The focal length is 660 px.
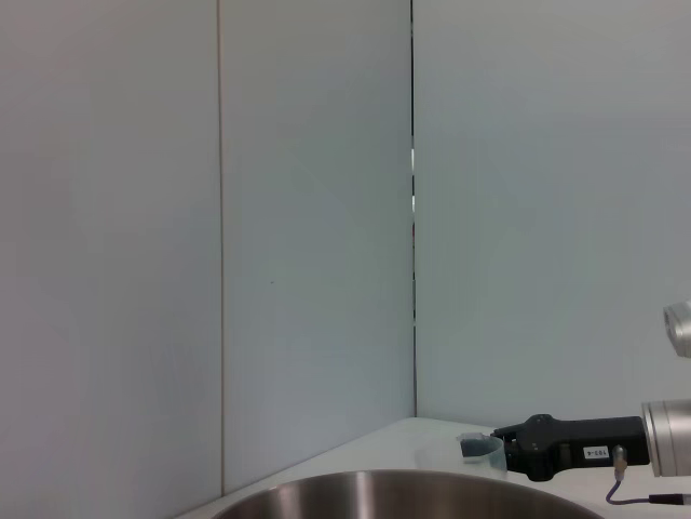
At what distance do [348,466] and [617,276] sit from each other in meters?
0.400

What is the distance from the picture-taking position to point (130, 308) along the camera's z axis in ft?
1.828

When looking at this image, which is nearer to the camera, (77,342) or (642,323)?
(77,342)

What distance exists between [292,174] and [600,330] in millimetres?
431

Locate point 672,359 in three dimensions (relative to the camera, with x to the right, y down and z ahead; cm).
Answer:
(39.3, 11.5, 78.3)

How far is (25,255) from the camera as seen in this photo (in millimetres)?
482

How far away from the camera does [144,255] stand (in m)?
0.569

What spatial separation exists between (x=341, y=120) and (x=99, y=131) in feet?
1.167

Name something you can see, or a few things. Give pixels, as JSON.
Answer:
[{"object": "cup", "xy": [477, 450]}]

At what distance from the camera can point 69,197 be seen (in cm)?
51.1

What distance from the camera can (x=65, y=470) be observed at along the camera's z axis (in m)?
0.508

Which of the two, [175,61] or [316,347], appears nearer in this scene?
[175,61]

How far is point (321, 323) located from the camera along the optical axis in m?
0.784

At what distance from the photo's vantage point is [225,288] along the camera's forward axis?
2.136 ft

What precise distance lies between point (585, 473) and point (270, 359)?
0.357 metres

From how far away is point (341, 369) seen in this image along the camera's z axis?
0.818m

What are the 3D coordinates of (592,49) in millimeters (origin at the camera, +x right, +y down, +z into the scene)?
(316, -265, 827)

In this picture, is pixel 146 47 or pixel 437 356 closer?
pixel 146 47
